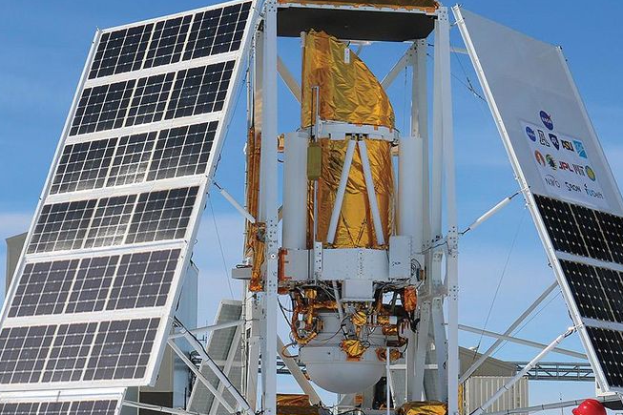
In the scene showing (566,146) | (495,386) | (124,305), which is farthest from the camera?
(495,386)

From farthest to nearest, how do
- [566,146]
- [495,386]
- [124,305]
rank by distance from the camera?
[495,386] → [566,146] → [124,305]

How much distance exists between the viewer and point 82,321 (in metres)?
14.6

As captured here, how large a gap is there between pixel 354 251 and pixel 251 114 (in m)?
3.09

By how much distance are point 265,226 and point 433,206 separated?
2540 millimetres

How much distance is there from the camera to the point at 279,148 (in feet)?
53.2

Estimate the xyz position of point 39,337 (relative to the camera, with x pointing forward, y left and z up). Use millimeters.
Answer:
(14815, 3483, -1662)

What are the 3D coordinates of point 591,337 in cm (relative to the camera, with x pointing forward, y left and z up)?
(1444, -349, -162)

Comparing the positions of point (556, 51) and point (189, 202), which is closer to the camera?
point (189, 202)

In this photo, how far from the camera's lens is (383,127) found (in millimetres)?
16090

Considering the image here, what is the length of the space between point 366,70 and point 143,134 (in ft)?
10.7

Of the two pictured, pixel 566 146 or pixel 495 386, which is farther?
pixel 495 386

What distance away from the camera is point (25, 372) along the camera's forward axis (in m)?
14.6

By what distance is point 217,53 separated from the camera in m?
15.8

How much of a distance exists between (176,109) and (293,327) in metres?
3.40

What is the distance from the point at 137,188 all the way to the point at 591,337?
6.16 metres

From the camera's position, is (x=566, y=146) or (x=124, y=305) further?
(x=566, y=146)

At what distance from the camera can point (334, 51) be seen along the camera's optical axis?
16.3 metres

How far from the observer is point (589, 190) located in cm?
1670

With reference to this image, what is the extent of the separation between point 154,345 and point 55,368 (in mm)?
1562

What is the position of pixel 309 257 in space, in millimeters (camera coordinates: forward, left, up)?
(15481, 26, -663)

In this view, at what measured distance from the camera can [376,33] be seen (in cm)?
1718

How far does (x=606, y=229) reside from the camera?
16492 millimetres
